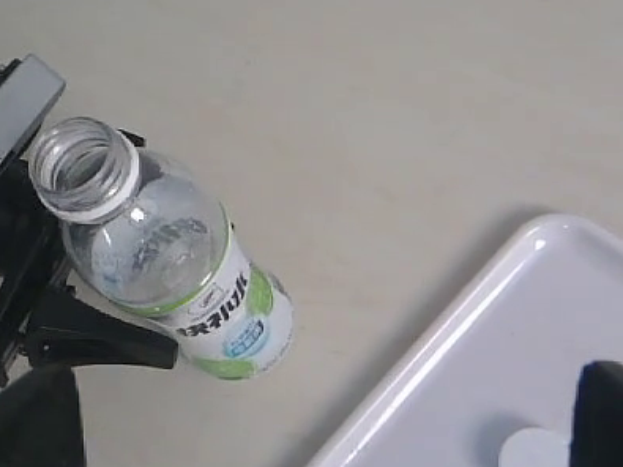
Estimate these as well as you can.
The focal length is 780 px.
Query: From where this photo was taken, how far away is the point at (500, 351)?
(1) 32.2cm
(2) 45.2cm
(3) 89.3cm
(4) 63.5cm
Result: 2
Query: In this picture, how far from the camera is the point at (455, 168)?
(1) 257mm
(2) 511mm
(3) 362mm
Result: 2
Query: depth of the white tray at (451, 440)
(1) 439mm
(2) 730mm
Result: 1
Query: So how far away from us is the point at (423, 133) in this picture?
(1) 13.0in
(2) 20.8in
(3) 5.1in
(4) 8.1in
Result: 2
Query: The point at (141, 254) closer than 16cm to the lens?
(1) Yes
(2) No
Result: 2
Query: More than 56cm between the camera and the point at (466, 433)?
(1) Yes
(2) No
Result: 2
